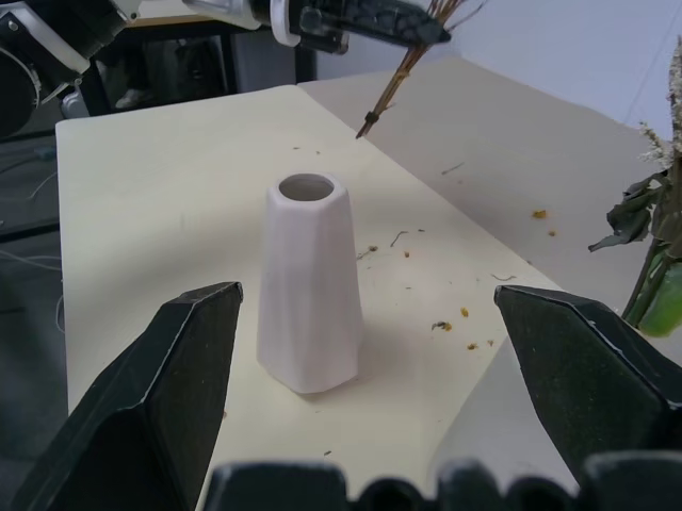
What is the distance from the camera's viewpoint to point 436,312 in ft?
1.139

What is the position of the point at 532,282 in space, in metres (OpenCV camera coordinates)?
(0.179, 0.025, 0.377)

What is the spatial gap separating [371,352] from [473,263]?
0.148 m

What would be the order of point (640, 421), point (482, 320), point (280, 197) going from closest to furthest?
point (640, 421) < point (280, 197) < point (482, 320)

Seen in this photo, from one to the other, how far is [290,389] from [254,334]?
0.056 metres

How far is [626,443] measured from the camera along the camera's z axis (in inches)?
2.50

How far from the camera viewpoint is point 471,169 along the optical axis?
20.77 inches

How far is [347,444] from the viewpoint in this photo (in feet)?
0.856

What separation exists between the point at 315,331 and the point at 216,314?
0.171 m

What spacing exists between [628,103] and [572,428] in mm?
724

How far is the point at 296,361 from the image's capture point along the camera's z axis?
27.2 centimetres

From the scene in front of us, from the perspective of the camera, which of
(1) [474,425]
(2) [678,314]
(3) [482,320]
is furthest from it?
(3) [482,320]

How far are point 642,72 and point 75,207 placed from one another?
0.766m

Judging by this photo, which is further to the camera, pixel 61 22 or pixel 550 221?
pixel 550 221

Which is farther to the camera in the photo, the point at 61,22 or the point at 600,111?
the point at 600,111

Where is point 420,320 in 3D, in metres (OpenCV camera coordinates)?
(0.070, 0.053, 0.339)

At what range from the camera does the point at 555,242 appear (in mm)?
420

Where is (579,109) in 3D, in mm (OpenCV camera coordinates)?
(411, -245, 695)

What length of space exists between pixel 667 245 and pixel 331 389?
8.36 inches

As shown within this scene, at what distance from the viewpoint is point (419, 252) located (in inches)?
15.93

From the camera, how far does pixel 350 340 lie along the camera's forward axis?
0.267 m

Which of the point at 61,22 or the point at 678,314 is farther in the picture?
the point at 61,22

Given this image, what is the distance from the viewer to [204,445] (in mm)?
77
